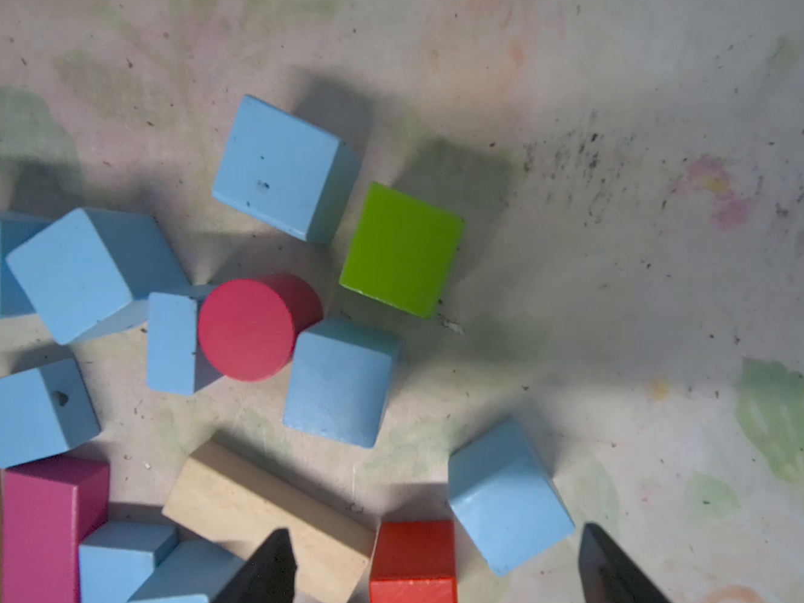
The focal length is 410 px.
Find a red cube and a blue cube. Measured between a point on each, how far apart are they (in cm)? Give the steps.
Red cube: at (413, 580), depth ≈ 13.5 cm
Blue cube: at (507, 495), depth ≈ 13.0 cm
Offset in the image plane ≈ 4.1 cm
Depth offset = 13.5 − 13.0 = 0.5 cm
Straight-line distance = √(offset in the image plane² + depth offset²) = √(4.1² + 0.5²) = 4.1 cm
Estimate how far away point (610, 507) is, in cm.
16.1
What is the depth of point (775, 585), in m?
0.16
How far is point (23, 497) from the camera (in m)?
0.15
